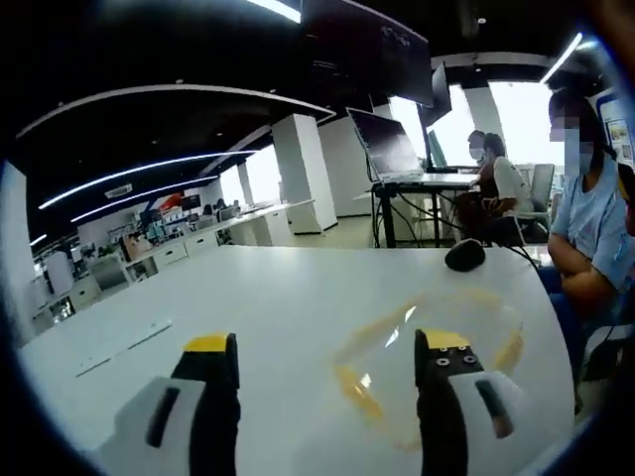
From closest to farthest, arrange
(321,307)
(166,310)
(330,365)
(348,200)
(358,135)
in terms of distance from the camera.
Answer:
(330,365), (321,307), (166,310), (358,135), (348,200)

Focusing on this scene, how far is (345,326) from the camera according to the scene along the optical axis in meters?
0.248

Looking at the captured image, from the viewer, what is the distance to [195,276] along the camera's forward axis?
0.574 m

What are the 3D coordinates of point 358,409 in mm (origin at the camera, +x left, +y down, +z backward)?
(-30, 145, -129)

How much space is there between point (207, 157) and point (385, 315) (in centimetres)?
590.8

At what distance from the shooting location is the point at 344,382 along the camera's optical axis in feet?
0.533

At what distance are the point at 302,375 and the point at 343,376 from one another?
0.044 meters

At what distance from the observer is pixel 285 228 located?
10.314 ft

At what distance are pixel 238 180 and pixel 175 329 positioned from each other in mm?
5530

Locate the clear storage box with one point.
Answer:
(437, 342)

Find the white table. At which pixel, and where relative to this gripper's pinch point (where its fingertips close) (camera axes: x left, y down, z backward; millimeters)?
(248, 297), offset (142, 68, -253)

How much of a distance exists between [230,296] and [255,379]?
25.3 cm

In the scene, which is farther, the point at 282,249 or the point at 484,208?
the point at 484,208

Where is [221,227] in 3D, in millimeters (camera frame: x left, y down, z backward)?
(1320, -122, -2511)

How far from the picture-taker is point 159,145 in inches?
118.28

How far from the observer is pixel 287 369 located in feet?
0.628

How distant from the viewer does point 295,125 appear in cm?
374.0

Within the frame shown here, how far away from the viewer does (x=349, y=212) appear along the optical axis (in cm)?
468.1

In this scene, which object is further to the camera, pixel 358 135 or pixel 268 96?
pixel 268 96
